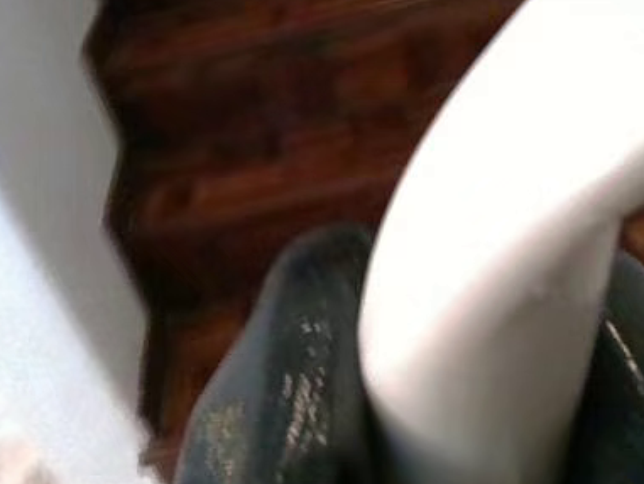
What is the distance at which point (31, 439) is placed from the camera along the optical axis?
0.829 meters

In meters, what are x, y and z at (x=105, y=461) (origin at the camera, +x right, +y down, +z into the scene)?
(-0.266, 0.270, 0.854)

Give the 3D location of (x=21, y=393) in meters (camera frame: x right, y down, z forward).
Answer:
(-0.340, 0.172, 0.790)

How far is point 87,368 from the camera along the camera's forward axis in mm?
787

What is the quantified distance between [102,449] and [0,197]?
33.8cm

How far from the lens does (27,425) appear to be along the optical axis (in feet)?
2.678

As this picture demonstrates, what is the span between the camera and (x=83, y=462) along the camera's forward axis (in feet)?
2.805

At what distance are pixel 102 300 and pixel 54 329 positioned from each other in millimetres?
114

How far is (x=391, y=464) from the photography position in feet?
0.207

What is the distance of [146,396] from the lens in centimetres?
90.0

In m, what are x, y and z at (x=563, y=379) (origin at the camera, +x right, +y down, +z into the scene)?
(0.020, 0.012, 0.057)

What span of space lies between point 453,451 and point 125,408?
838 mm

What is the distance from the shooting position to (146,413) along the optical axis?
0.880 meters

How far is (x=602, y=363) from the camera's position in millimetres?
62

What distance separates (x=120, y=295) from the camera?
91.8cm
